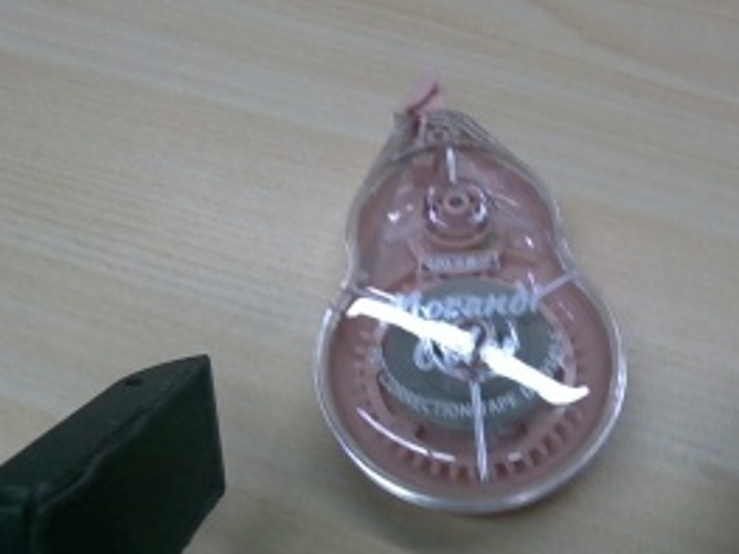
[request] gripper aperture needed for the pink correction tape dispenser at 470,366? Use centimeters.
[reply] 6.3 cm
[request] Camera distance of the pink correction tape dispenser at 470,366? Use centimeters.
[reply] 10.4 cm
